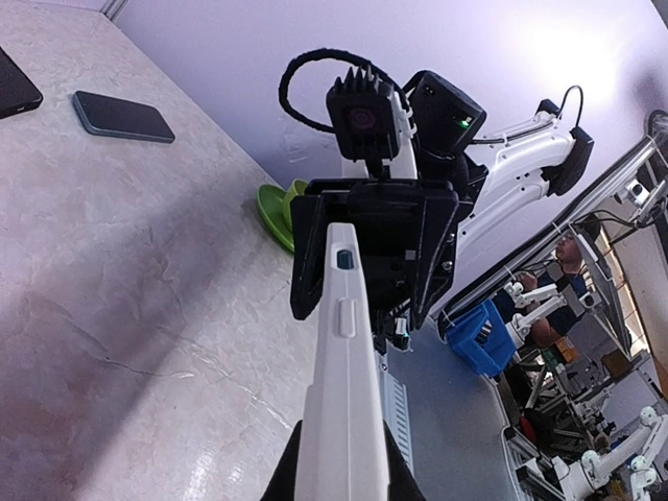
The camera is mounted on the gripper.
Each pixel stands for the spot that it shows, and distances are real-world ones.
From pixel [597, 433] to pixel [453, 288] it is 3183 mm.
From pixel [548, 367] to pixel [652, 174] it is 3482 mm.
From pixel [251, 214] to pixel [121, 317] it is 281 mm.
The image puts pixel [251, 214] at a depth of 493 mm.
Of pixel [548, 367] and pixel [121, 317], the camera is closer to pixel [121, 317].
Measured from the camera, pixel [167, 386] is 226 mm away.
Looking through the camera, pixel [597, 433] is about 2512 mm away.
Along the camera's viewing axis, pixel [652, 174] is 630 mm out.
